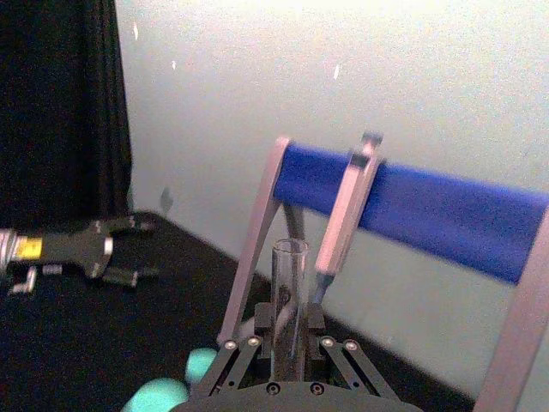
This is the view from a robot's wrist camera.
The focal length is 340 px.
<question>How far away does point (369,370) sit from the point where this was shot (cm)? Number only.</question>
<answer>12.1</answer>
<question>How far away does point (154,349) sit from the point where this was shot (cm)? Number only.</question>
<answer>43.0</answer>
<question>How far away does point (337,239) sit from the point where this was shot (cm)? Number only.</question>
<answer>31.3</answer>
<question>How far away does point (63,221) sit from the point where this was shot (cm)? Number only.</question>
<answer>93.1</answer>
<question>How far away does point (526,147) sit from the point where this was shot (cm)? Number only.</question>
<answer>32.5</answer>
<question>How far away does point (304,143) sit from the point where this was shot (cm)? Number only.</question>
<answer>52.0</answer>
